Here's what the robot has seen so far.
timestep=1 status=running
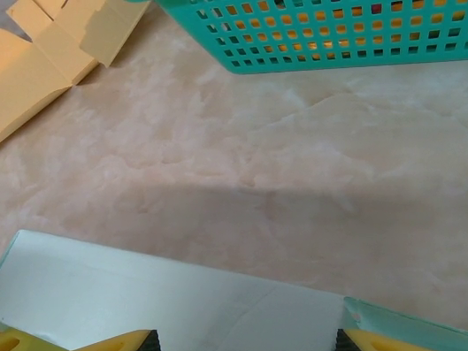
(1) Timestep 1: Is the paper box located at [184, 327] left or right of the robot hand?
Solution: left
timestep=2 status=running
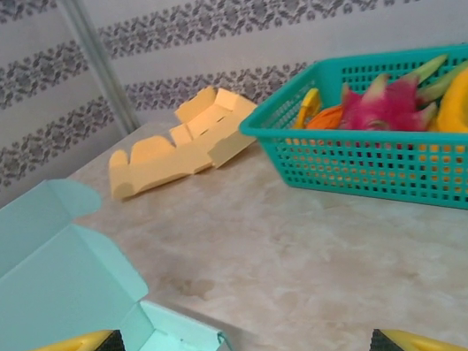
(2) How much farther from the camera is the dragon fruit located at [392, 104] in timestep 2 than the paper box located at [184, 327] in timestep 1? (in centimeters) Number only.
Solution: 29.4
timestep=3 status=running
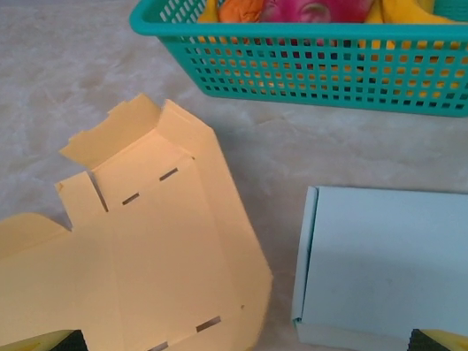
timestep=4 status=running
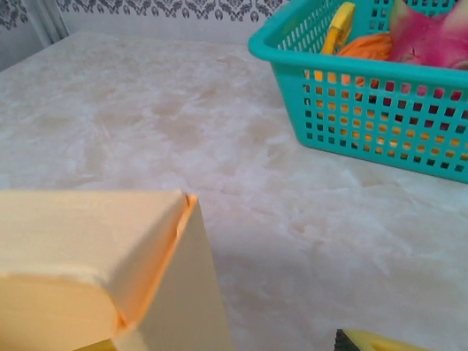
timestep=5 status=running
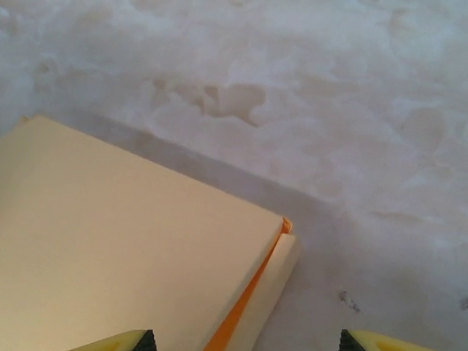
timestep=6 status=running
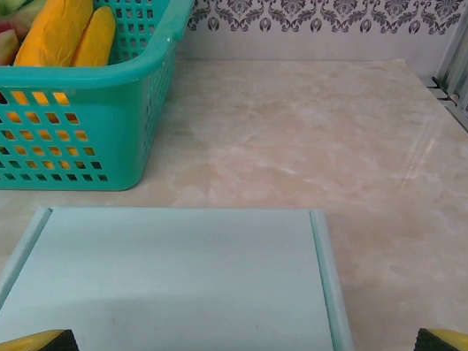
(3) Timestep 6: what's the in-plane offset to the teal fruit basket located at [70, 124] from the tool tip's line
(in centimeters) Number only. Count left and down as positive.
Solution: +9.9, -3.4
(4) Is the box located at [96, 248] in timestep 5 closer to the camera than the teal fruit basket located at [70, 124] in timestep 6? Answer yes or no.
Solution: yes
